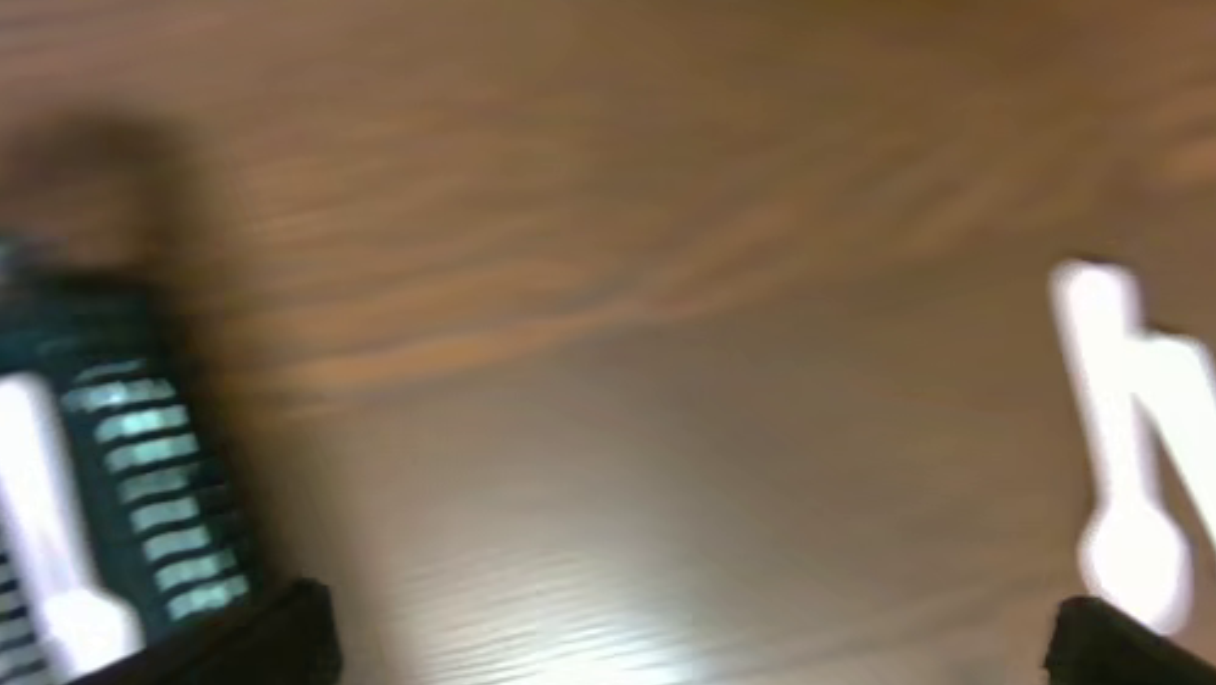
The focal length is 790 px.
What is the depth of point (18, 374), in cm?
32.8
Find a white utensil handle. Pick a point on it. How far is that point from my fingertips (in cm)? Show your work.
Where the fingertips would meet: at (683, 650), depth ~ 9.5 cm
White utensil handle: at (1095, 301), depth ~ 34.2 cm
Ahead = object depth - fingertip depth = 34.2 - 9.5 = 24.7 cm
Right of the fingertips ~ 17.8 cm
Down from the fingertips ~ -6.0 cm
Total distance = sqrt(ahead**2 + right**2 + down**2) = sqrt(24.7**2 + 17.8**2 + (-6.0)**2) = 31.0 cm
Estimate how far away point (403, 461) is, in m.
0.36
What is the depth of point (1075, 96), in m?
0.34
